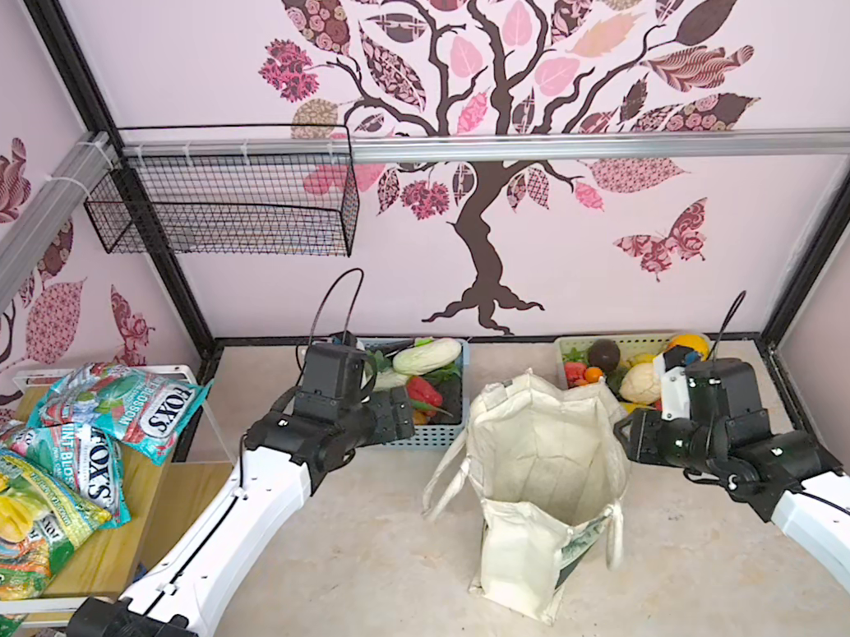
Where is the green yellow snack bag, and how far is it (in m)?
(18, 518), 0.550 m
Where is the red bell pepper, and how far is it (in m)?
(418, 387), 1.063 m
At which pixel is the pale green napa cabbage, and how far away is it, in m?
(422, 357), 1.071 m
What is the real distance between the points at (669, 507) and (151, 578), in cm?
79.5
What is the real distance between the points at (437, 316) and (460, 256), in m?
0.163
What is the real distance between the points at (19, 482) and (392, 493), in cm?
54.1
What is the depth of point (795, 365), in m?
1.238
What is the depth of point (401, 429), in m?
0.766
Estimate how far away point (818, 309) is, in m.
1.155
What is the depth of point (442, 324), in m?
1.247
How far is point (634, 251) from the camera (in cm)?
114.4
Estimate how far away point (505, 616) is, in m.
0.877
